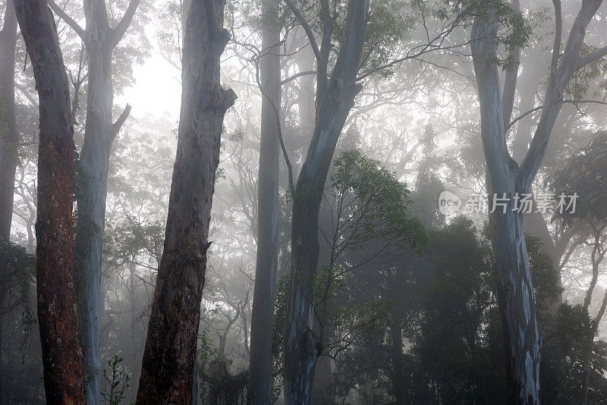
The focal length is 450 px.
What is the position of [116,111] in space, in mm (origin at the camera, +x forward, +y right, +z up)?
(21516, -8845, 4288)

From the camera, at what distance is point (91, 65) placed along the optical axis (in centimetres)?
1007

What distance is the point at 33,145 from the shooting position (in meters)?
17.6

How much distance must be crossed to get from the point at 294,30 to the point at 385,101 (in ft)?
19.2

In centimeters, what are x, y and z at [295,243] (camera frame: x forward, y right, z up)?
(680, -12, -61)

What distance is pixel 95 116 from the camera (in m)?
9.64

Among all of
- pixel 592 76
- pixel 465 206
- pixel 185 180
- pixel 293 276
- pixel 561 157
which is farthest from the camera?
pixel 465 206

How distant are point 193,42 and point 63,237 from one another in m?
2.28

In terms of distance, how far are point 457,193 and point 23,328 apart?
19330 mm

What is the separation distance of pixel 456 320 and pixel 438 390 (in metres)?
1.71

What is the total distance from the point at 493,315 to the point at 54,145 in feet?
33.3

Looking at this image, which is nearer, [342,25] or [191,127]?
[191,127]

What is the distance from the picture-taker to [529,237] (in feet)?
32.6

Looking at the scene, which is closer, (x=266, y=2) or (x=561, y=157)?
(x=266, y=2)

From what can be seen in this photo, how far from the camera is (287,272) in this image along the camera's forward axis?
13.3 metres

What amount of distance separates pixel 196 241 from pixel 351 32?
16.0ft

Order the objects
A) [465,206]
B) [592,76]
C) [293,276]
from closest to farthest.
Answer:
[293,276] → [592,76] → [465,206]

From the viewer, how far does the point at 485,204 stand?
18.1 metres

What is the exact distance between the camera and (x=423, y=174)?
14797 mm

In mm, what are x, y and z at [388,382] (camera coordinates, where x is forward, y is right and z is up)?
(12242, 2276, -4849)

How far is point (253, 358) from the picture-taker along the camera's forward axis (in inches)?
357

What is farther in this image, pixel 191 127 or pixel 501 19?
pixel 501 19

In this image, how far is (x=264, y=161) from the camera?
1075 centimetres
